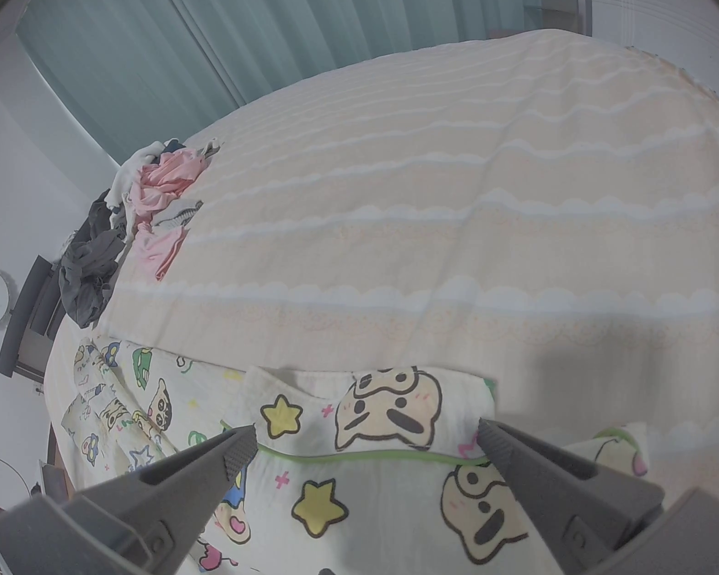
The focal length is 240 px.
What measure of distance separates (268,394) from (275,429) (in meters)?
0.020

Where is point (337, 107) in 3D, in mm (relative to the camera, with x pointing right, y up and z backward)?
(-42, 350, -399)

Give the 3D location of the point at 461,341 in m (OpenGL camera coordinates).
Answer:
(0.054, -0.028, -0.117)

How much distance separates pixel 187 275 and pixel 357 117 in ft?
1.094

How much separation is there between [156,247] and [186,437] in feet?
1.066

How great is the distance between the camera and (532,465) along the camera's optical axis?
4.9 cm

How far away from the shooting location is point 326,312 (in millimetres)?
156

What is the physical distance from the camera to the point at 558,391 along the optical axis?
8.7cm

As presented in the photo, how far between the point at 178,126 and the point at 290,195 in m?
1.897

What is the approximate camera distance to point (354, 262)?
0.562ft

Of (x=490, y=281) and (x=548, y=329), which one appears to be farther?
(x=490, y=281)

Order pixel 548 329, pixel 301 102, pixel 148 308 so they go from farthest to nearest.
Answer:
pixel 301 102 → pixel 148 308 → pixel 548 329

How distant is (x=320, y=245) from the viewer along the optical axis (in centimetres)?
19.2

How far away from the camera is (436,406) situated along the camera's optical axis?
90mm

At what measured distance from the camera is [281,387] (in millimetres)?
122

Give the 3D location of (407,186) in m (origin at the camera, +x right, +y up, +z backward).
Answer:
(0.042, 0.089, -0.198)

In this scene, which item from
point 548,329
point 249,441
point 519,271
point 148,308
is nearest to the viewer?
point 249,441

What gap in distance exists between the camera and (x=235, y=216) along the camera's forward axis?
0.275m

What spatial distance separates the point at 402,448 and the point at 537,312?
0.100m

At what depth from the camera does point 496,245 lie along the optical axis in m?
0.139

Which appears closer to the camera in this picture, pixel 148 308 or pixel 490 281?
pixel 490 281

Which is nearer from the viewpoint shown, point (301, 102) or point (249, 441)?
point (249, 441)

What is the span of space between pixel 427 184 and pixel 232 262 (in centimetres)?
19.8
